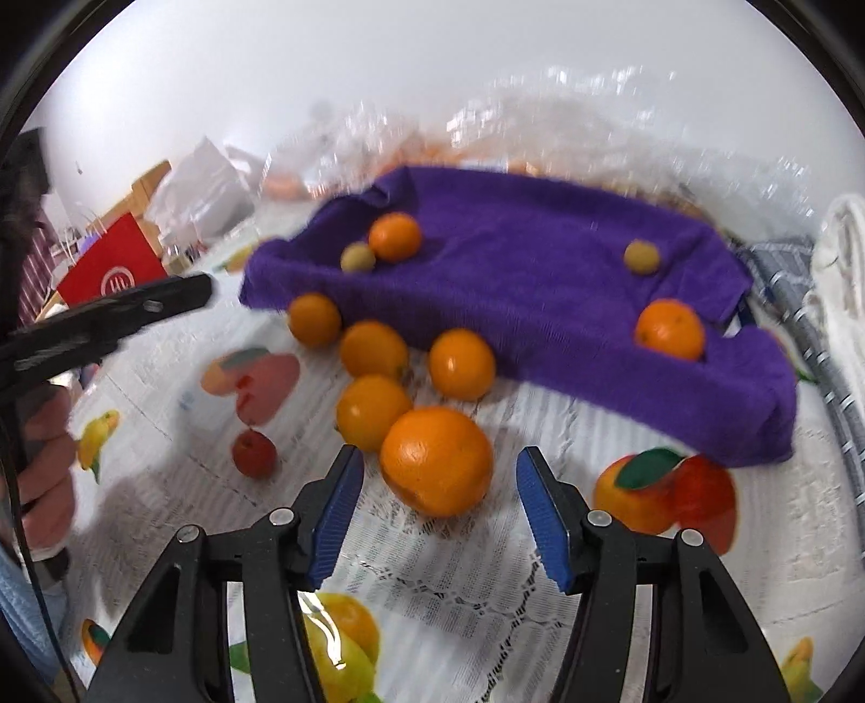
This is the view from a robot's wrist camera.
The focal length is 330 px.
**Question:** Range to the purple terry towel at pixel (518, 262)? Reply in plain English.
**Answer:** In this image, the depth of the purple terry towel at pixel (518, 262) is roughly 22.7 centimetres.

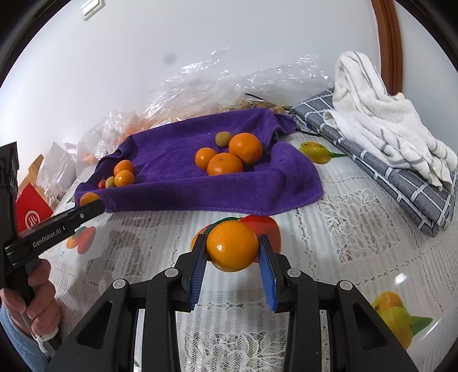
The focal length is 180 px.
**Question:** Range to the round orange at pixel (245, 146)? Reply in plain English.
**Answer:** In this image, the depth of the round orange at pixel (245, 146) is roughly 20.2 centimetres.

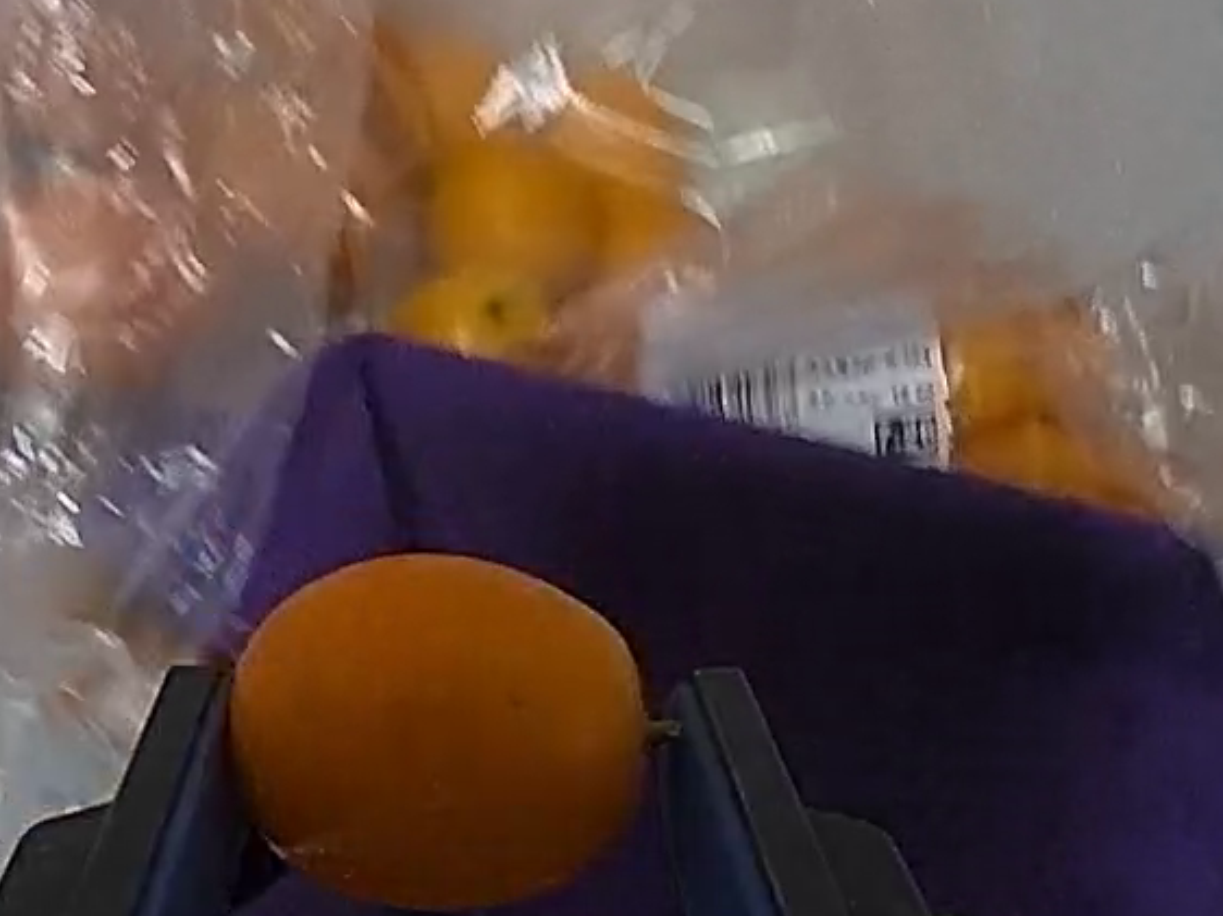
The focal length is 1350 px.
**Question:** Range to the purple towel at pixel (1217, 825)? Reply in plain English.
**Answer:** In this image, the depth of the purple towel at pixel (1217, 825) is roughly 22.2 centimetres.

